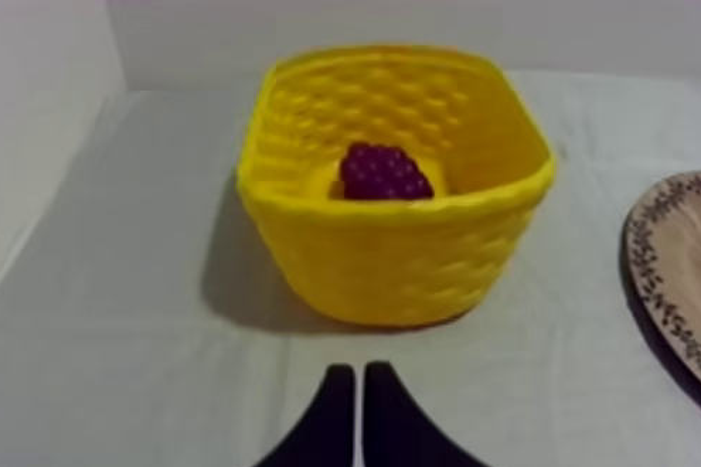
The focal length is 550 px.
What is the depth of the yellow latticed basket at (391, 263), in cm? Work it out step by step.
True span ≈ 17.8 cm
Edges: (238, 185), (548, 185)
Apparent span = 548 - 238 = 310 px
Depth = focal length * true span / apparent span = 550 * 17.8 / 310 = 31.6 cm
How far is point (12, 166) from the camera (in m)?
0.451
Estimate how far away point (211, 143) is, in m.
0.564
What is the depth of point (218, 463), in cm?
30.2
